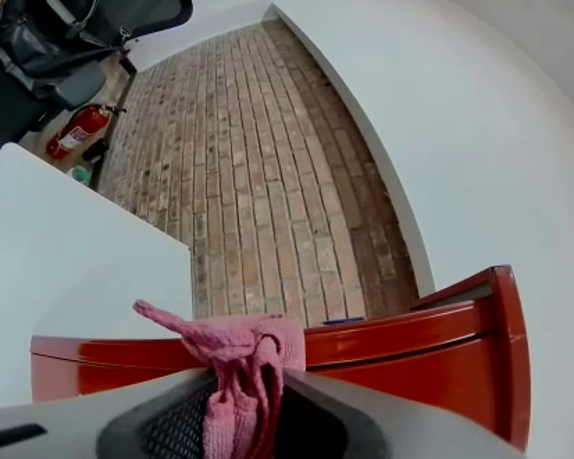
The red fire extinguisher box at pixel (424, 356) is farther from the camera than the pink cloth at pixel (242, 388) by 1.4 in.
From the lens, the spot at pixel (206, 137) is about 36.7 in away.
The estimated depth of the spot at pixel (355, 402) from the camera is 2.3 in.
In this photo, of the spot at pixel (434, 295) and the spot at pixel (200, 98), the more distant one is the spot at pixel (200, 98).
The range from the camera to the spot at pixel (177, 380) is 2.7 in.
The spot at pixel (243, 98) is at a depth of 40.0 in.
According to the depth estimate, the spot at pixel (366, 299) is 23.3 in from the camera.
